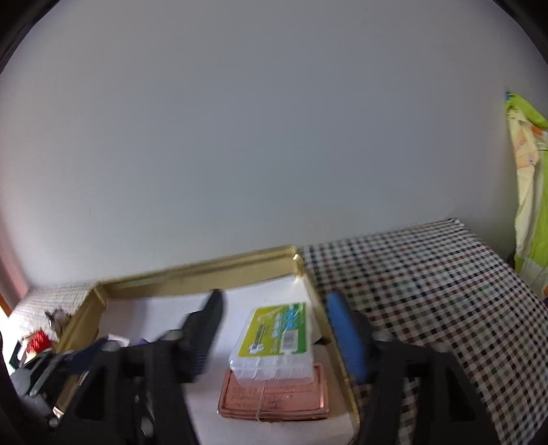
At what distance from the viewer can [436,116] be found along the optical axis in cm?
22.7

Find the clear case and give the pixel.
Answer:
(274, 343)

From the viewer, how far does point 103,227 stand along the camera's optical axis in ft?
0.896

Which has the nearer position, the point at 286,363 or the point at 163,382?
the point at 163,382

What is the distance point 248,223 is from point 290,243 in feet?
0.219

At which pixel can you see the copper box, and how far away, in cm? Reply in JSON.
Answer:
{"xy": [274, 399], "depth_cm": 10.1}

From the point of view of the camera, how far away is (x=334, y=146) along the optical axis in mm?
249

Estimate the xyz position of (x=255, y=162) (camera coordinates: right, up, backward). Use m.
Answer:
(-0.022, 0.073, -0.253)

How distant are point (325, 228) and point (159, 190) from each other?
0.234 metres

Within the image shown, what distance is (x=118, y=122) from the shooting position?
21.4 cm

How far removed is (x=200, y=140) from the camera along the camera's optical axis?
0.237 m

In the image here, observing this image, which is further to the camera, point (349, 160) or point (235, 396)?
point (349, 160)

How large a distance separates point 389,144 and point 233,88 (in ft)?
0.697

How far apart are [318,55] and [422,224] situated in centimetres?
30.1

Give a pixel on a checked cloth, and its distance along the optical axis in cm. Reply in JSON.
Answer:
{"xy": [431, 294], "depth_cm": 17.6}

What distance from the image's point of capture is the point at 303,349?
0.107 m

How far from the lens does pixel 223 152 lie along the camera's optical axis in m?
0.246

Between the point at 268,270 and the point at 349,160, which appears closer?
the point at 268,270

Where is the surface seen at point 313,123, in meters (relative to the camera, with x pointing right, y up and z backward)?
(0.047, 0.119, -0.237)

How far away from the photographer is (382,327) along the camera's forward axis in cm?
16.1
